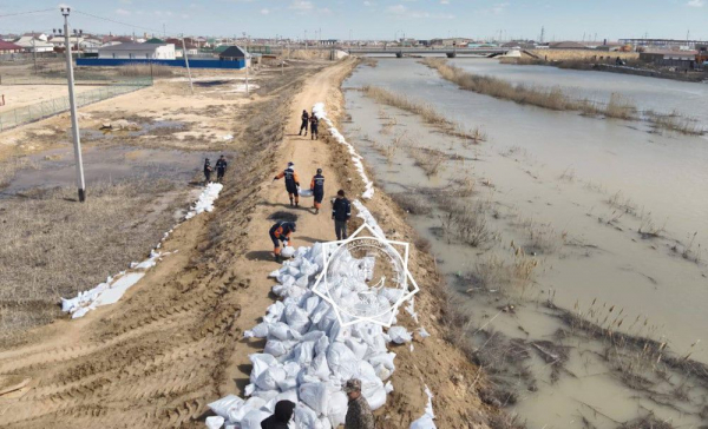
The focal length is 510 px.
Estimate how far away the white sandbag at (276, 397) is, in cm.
523.8
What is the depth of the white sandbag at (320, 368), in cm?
555.9
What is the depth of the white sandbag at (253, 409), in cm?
513.7
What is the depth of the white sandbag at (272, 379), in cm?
545.7
